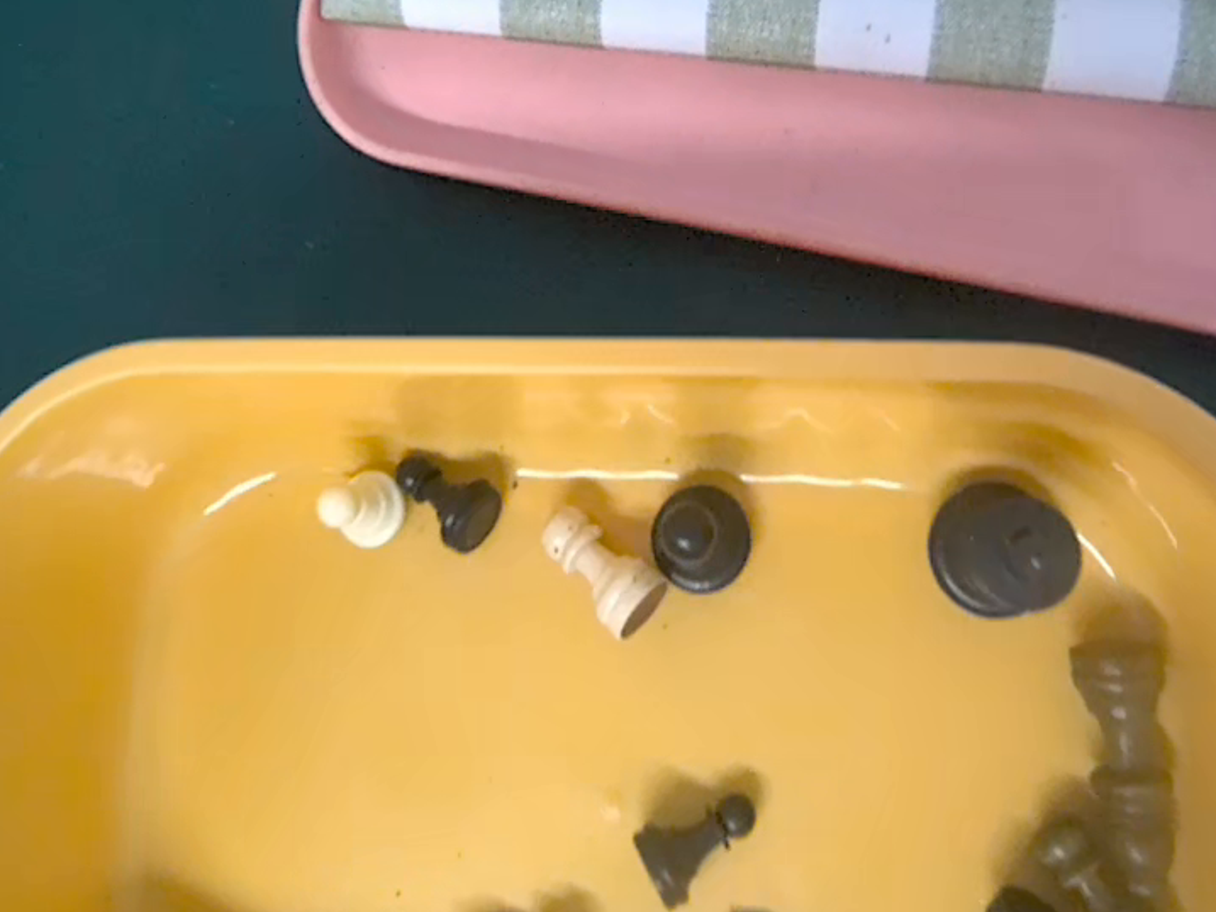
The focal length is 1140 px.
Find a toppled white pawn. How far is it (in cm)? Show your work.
Pixel: (628, 585)
Endpoints: (545, 532), (651, 614)
Apparent span = sqrt((651 - 545)^2 + (614 - 532)^2) = 134 px
Physical span: about 2.7 cm
Distance = focal length * physical span / apparent span = 1140 * 2.7 / 134 = 23.0 cm
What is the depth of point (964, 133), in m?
0.247
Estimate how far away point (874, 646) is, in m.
0.240
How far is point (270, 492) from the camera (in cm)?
26.3
